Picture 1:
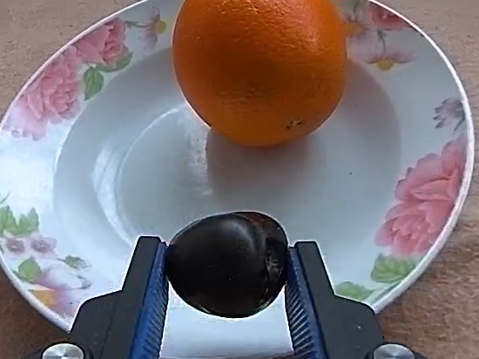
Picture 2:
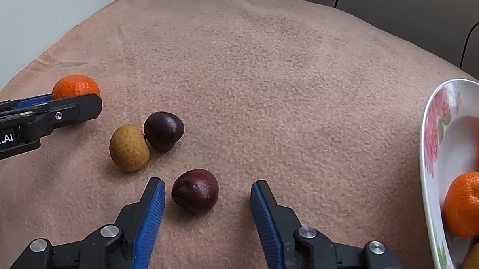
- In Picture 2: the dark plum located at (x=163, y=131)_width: 25 millimeters
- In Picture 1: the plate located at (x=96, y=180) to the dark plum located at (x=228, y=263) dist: 115 millimeters
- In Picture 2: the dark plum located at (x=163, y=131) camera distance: 143 millimeters
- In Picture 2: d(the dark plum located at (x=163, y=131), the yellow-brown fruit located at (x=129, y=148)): 22 millimeters
